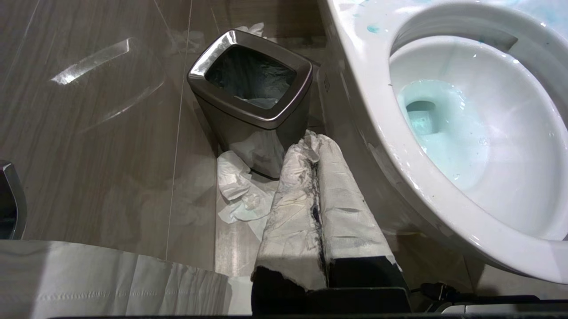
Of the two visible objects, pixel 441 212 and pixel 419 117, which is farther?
pixel 419 117

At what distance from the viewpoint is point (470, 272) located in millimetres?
688

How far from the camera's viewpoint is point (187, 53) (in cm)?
64.5

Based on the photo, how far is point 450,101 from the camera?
0.596 m

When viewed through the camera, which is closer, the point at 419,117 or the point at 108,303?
the point at 108,303

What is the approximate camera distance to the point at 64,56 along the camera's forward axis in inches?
10.15

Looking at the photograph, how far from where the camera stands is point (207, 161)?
0.716 m

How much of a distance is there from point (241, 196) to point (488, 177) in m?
0.535

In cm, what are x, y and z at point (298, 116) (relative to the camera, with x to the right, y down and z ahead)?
(2.6, -9.3, 60.9)

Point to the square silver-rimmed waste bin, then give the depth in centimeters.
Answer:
(250, 88), 71.9 centimeters

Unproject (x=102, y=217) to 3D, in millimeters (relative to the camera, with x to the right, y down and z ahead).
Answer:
(-185, 58, 289)

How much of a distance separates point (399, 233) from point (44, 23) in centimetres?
75.7

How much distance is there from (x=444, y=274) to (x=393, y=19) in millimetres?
588

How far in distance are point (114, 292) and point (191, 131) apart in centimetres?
47.2

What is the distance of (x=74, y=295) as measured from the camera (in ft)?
0.468

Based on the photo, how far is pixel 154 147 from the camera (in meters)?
0.419

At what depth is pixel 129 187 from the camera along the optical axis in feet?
1.125

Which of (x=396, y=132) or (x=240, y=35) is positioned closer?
(x=396, y=132)
